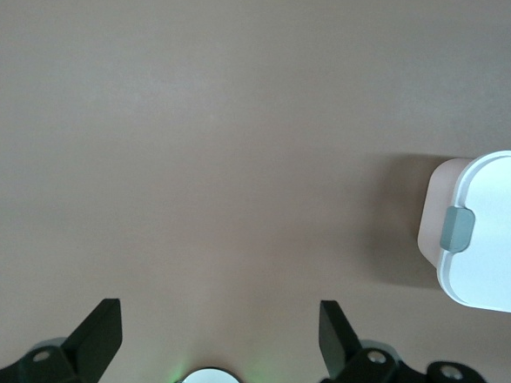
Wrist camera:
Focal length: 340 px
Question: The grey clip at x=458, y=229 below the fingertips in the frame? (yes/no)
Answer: no

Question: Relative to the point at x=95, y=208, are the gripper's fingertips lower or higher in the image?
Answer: lower

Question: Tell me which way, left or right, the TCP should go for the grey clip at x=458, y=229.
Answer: right

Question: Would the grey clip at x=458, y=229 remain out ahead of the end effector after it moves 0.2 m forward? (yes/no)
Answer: yes

